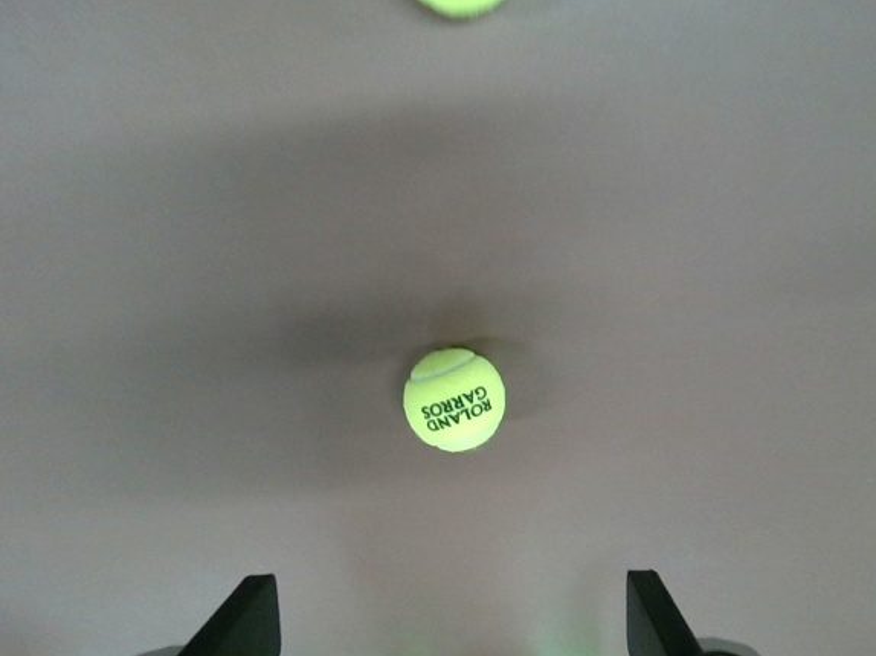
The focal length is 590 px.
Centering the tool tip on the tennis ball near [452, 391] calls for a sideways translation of 1.1 centimeters to the left.
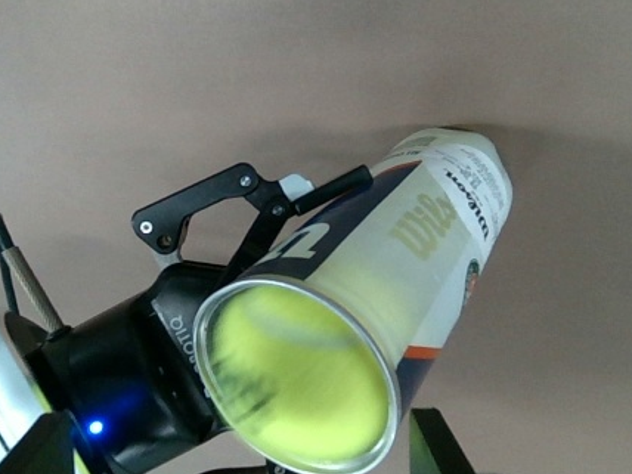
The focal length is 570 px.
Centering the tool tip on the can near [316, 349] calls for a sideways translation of 2.4 centimeters to the right.
